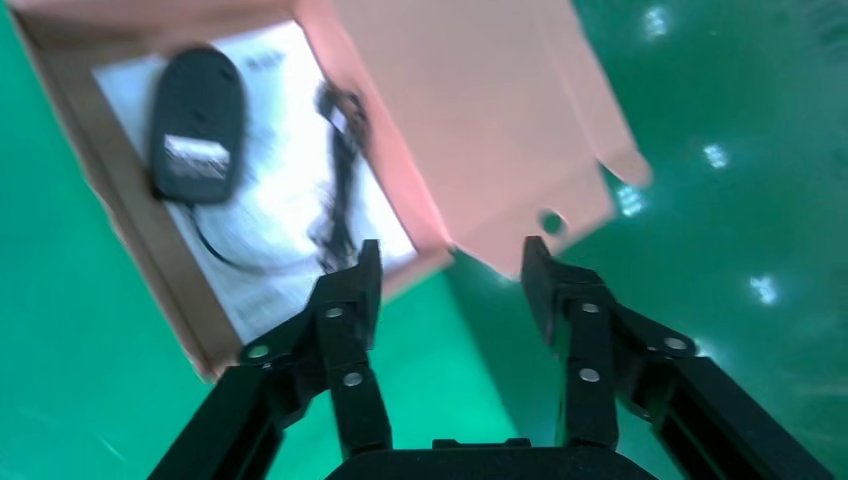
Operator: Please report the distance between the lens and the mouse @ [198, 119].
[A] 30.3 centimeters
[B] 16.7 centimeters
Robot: A
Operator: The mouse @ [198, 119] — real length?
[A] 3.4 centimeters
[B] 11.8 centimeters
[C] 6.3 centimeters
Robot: B
